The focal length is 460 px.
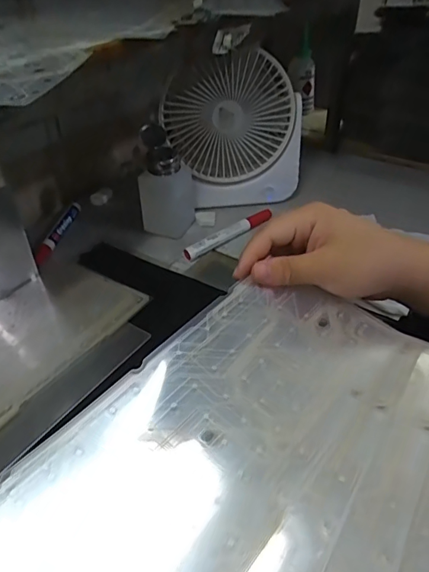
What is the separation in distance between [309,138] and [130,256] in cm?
50.4

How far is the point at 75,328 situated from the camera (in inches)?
17.67

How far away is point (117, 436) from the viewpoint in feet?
0.88

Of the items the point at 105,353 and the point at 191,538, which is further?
the point at 105,353

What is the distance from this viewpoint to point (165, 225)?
0.59 m

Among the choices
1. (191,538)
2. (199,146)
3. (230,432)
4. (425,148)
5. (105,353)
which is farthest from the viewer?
(425,148)

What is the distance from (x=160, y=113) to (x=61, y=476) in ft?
1.42

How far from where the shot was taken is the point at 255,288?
351mm

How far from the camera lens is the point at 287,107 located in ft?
1.86

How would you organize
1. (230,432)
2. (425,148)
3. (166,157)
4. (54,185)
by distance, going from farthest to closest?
1. (425,148)
2. (54,185)
3. (166,157)
4. (230,432)

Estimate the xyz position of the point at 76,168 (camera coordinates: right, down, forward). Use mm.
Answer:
(-211, -180, 697)

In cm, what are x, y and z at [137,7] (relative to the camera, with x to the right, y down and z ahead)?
(-11.4, -41.0, 67.1)

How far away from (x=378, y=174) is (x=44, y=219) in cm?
53.8

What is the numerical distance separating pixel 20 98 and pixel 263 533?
253 mm

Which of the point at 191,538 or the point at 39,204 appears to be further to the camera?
the point at 39,204

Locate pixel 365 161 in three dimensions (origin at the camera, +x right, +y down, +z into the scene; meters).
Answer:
(0.246, -0.203, 0.744)

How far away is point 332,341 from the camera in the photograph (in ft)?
1.10

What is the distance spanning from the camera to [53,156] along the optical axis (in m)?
0.67

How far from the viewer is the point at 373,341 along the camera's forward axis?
33.9 centimetres

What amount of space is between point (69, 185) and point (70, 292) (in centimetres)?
27.2

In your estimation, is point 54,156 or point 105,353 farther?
point 54,156

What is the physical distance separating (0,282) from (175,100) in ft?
0.96

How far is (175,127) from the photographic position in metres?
0.59
